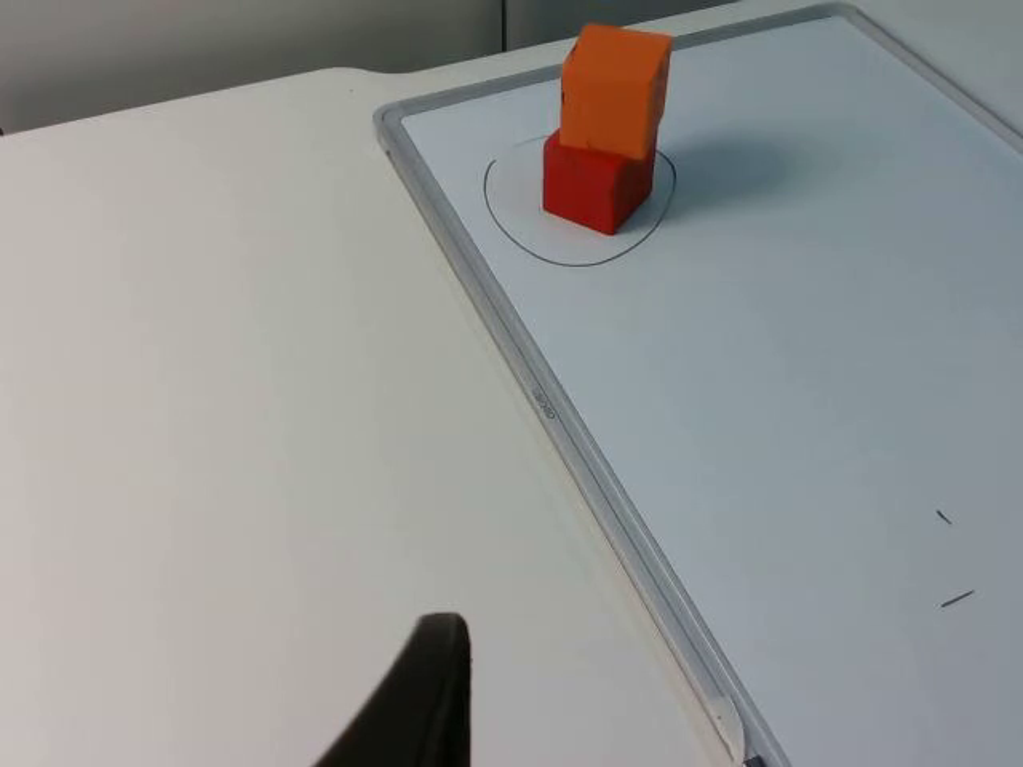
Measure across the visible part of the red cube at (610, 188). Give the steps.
Actual span: about 6.9 cm
Endpoints: (543, 175), (648, 196)
Span in pixels = sqrt((648 - 543)^2 + (196 - 175)^2) = 107 px
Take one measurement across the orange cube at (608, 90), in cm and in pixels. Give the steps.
Actual span: about 5.8 cm
Endpoints: (562, 83), (664, 99)
Span in pixels = sqrt((664 - 562)^2 + (99 - 83)^2) = 103 px
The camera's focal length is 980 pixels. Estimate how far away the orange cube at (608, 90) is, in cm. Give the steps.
Depth = focal length * actual span / span in pixels = 980 * 5.8 / 103 = 55.2 cm
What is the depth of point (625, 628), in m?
0.428
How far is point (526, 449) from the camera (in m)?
0.494
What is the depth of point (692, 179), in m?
0.629
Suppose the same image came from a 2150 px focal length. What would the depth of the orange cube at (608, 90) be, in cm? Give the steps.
Depth = focal length * actual span / span in pixels = 2150 * 5.8 / 103 = 121.1 cm
